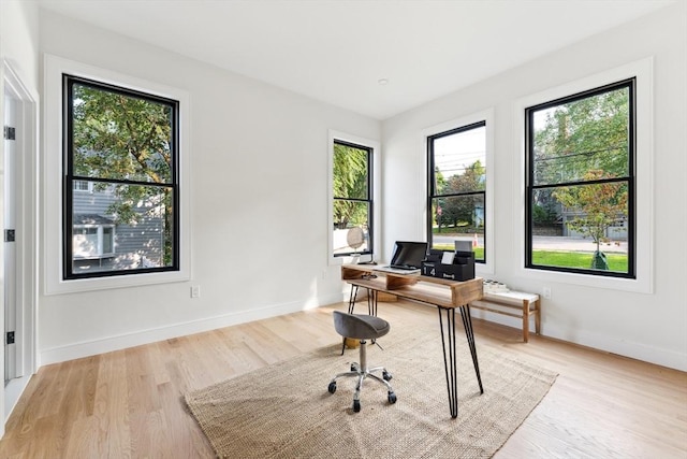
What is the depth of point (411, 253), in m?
2.645
